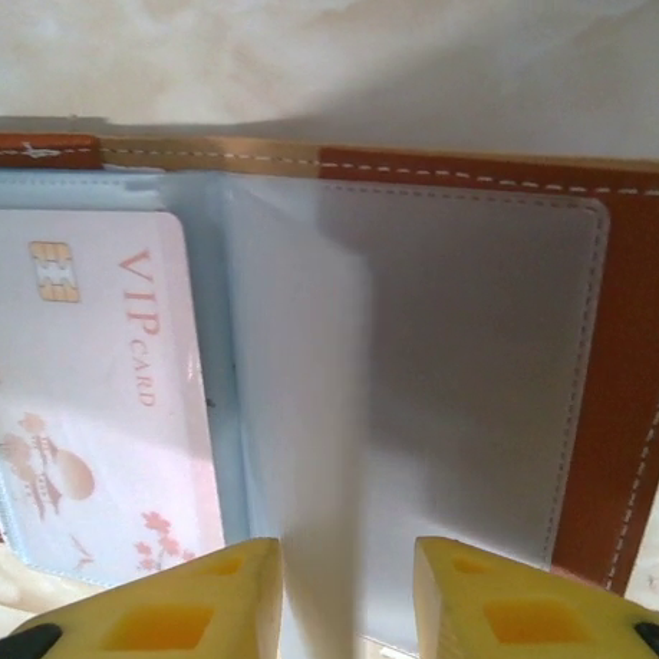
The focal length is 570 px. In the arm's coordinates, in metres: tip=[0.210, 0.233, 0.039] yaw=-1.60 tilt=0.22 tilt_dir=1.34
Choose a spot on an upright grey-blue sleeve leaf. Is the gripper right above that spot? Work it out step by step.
Upright grey-blue sleeve leaf: pixel (318, 432)
Spot straight below the gripper: (374, 474)
Offset right in the image ≈ -0.011 m
Offset up in the image ≈ 0.010 m
Image right, in the arm's axes = (cos(yaw), sin(yaw)) = (cos(-1.60), sin(-1.60)) = (-0.029, -1.000)
Image up, in the arm's axes = (-sin(yaw), cos(yaw)) = (1.000, -0.029)
Move = offset right × image right + offset up × image up = -0.011 × (-0.029, -1.000) + 0.010 × (1.000, -0.029) = (0.010, 0.011) m
Target = tip + move = (0.210, 0.233) + (0.010, 0.011) = (0.220, 0.244) m
Length of the move = √(0.010² + 0.011²) = 0.015 m
Lined up (within 0.02 m)? 0.015 < 0.02, so yes
